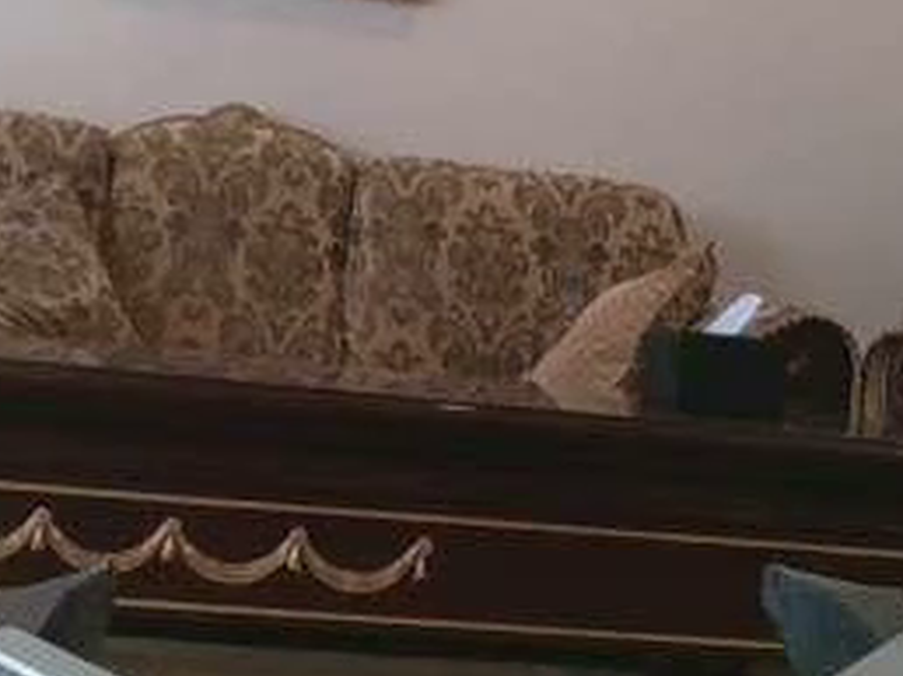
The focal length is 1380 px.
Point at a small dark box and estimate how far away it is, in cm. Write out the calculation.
Location: (698, 373)
Edges: (643, 368), (786, 381)
Apparent size = √((786 - 643)² + (381 - 368)²) = 144 px
Actual size ≈ 15.1 cm
Distance from the camera = focal length · actual size / apparent size = 1380 · 15.1 / 144 = 144.7 cm
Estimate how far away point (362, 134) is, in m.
3.373
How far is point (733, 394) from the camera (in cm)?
144.3
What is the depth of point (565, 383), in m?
2.636
